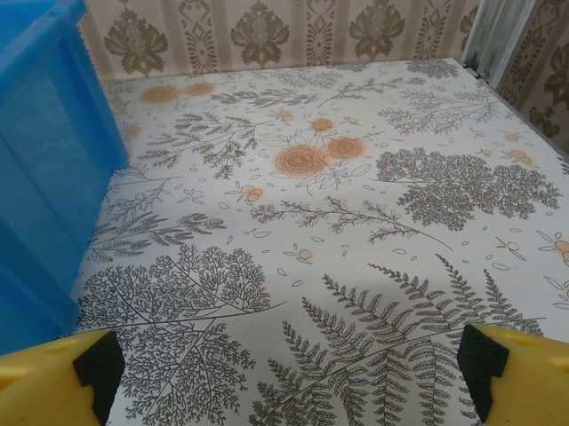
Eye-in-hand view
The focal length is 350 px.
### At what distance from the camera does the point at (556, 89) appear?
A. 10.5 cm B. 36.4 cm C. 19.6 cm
B

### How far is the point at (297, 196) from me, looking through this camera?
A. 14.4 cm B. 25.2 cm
B

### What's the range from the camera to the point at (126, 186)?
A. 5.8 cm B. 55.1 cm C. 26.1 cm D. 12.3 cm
C

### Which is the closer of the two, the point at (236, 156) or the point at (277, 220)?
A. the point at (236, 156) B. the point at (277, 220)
B

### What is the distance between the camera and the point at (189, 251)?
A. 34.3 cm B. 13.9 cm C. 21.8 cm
C

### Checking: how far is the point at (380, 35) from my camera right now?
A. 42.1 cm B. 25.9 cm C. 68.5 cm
A

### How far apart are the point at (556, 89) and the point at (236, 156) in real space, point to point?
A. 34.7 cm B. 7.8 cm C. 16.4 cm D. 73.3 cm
A

